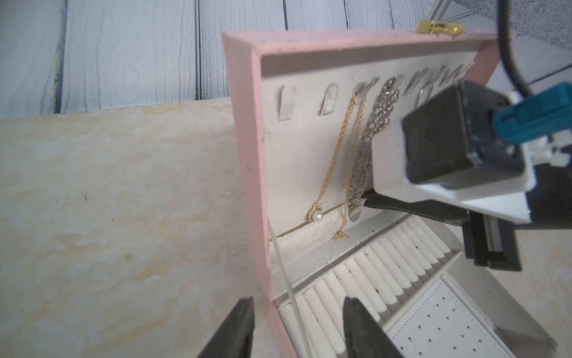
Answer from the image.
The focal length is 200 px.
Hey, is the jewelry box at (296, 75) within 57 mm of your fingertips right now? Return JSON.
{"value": false}

